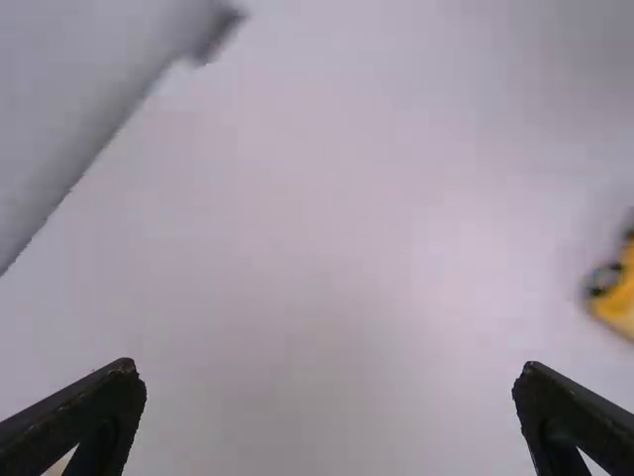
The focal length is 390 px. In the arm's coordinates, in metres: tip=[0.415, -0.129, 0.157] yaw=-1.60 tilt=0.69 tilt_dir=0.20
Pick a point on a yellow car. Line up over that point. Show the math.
Yellow car: at (610, 299)
Going straight down, the gripper lands at: (374, 344)
Offset right in the picture ≈ 0.152 m
Offset up in the picture ≈ 0.027 m
Picture right, in the arm's axes = (cos(yaw), sin(yaw)) = (cos(-1.60), sin(-1.60)) = (-0.029, -1.000)
Picture up, in the arm's axes = (-sin(yaw), cos(yaw)) = (1.000, -0.029)
Move = offset right × picture right + offset up × picture up = 0.152 × (-0.029, -1.000) + 0.027 × (1.000, -0.029) = (0.023, -0.153) m
Goal = tip + move = (0.415, -0.129) + (0.023, -0.153) = (0.438, -0.282) m
Length of the move = √(0.023² + (-0.153)²) = 0.155 m
Lined up before the move (within 0.02 m)? 0.155 ≥ 0.02, so no
